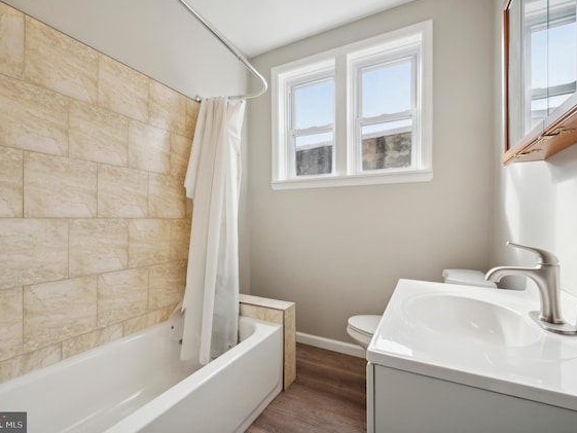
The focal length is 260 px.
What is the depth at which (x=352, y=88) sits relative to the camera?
2.17 meters

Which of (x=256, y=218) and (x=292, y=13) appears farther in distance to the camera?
(x=256, y=218)

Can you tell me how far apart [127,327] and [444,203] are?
215 centimetres

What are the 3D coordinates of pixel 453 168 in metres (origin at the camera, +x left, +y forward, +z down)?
(-1.11, 1.79, -0.33)

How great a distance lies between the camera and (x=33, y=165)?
1.13m

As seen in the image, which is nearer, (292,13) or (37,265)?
(37,265)

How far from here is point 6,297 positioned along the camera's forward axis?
1062 mm

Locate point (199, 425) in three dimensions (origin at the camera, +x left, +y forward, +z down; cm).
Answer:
(36, 105, 84)

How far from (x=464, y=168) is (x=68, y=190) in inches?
90.2

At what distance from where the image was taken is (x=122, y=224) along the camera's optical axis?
148 cm

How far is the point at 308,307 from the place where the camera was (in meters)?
2.26

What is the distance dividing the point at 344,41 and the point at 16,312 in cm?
264

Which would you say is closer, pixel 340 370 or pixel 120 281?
pixel 120 281

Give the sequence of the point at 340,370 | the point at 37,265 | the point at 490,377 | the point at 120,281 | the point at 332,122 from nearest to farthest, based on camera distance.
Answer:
the point at 490,377, the point at 37,265, the point at 120,281, the point at 340,370, the point at 332,122

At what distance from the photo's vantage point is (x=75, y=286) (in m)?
1.27

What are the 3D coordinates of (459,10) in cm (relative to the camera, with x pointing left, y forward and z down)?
(-114, 176, -137)

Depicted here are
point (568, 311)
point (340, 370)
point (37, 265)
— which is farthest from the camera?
point (340, 370)

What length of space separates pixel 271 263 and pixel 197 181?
106 centimetres

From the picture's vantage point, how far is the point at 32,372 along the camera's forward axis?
1.12 m

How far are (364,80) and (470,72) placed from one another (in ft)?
2.43

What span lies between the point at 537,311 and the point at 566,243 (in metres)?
0.24

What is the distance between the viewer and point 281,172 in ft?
7.99

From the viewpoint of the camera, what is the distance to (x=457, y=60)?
178cm
